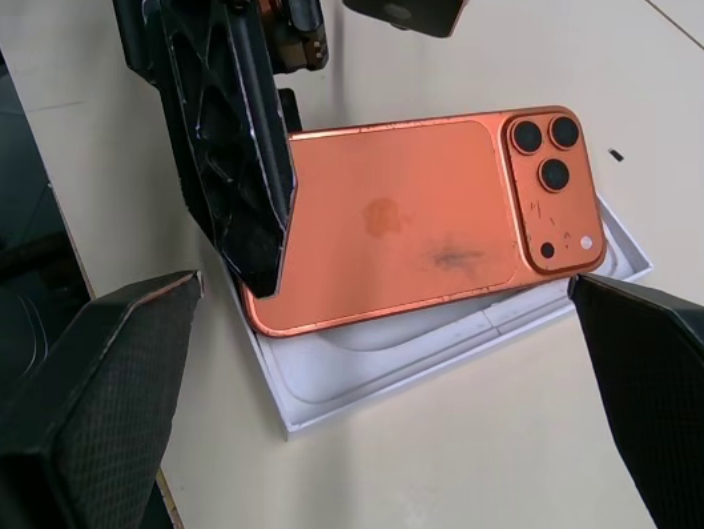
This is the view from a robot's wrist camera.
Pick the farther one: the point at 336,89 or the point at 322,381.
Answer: point at 336,89
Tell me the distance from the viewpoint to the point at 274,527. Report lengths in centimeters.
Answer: 19
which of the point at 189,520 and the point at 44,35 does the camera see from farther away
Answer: point at 44,35
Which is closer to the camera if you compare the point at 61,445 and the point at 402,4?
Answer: point at 61,445
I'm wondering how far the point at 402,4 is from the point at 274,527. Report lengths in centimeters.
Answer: 18
